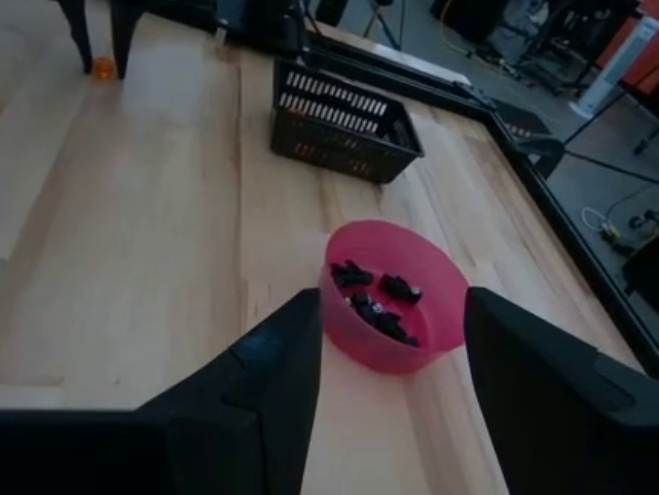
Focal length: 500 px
Query: Looking at this frame, how far are the fingertips from the pink bowl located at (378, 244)? A rough figure will do.
Result: 0.29 m.
